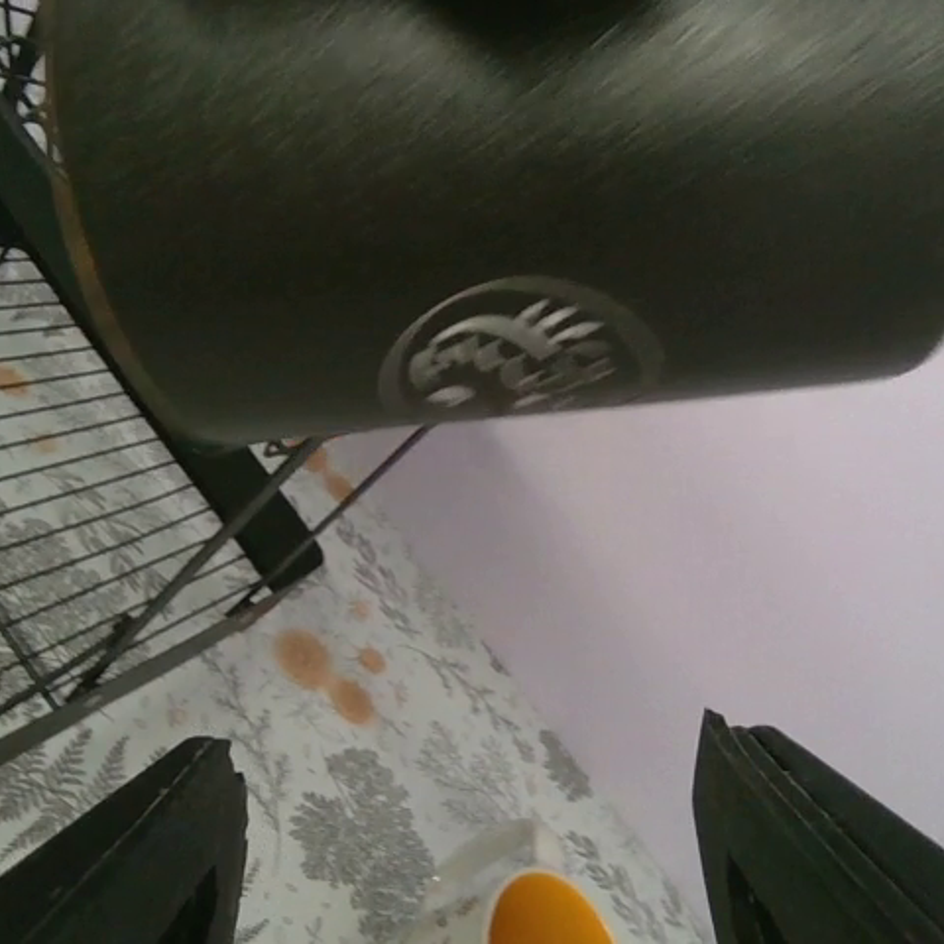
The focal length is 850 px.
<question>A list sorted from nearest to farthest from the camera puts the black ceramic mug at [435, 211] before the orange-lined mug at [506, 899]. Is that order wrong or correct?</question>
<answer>correct</answer>
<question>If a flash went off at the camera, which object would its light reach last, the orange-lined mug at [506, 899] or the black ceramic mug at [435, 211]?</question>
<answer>the orange-lined mug</answer>
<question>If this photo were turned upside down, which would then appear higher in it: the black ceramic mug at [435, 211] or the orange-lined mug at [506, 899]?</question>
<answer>the orange-lined mug</answer>
